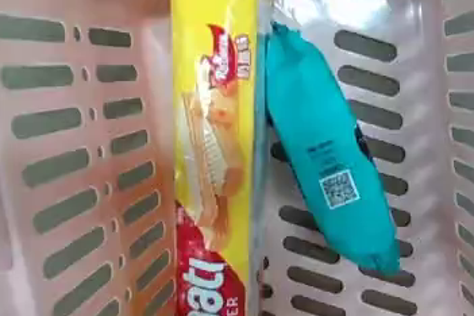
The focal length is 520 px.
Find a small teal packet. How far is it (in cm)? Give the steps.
Location: (323, 168)
Edges: (273, 23), (375, 269)
Span in pixels = √((375 - 273)² + (269 - 23)²) = 266 px
Actual span ≈ 12.3 cm
Distance from the camera = focal length · actual span / span in pixels = 520 · 12.3 / 266 = 24.0 cm
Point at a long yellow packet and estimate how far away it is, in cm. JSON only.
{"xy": [212, 292], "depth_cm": 20.9}
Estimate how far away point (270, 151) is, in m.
0.291
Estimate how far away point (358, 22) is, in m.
0.273
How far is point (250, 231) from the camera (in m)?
0.210
